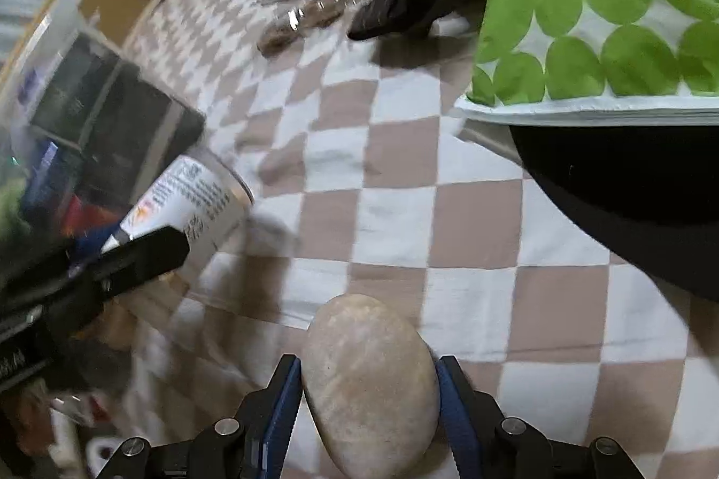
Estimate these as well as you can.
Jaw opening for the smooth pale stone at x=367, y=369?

Best guess: 4.6 centimetres.

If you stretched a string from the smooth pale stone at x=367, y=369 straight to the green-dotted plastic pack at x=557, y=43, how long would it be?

Straight line: 11.2 centimetres.

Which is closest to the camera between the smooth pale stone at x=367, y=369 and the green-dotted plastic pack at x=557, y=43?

The closer one is the green-dotted plastic pack.

